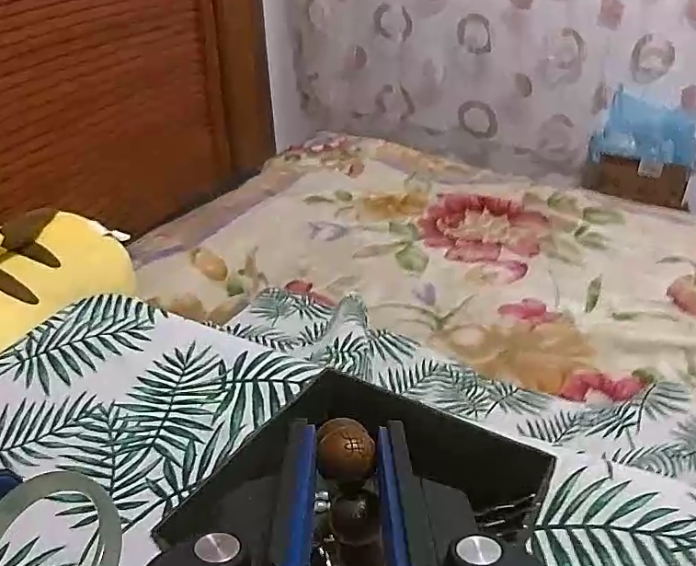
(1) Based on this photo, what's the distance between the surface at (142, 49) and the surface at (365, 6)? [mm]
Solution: 1179mm
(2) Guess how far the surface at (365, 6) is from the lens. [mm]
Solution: 1976mm
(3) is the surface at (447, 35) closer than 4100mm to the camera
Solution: Yep
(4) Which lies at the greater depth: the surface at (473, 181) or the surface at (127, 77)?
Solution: The surface at (473, 181)
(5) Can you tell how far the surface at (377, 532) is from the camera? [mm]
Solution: 116mm
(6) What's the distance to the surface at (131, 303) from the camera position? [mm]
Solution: 459mm
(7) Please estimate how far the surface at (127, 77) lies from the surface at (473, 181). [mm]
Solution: 816mm
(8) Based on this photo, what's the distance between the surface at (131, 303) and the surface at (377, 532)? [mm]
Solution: 393mm
